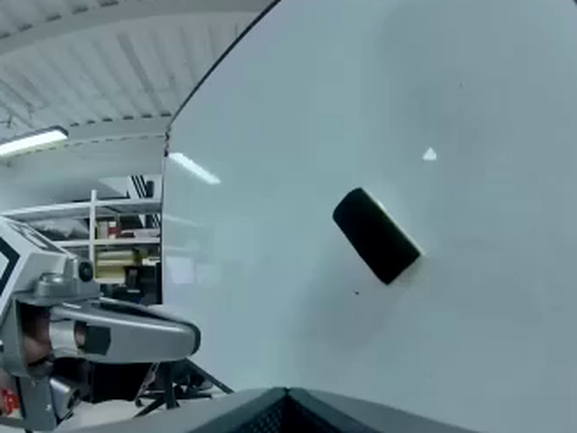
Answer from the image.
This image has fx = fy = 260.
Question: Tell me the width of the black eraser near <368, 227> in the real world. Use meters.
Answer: approx. 0.060 m

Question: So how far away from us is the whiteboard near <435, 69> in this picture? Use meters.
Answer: approx. 0.261 m

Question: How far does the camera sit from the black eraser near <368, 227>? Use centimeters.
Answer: approx. 32.9 cm

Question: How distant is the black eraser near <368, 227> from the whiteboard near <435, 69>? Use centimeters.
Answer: approx. 21.7 cm

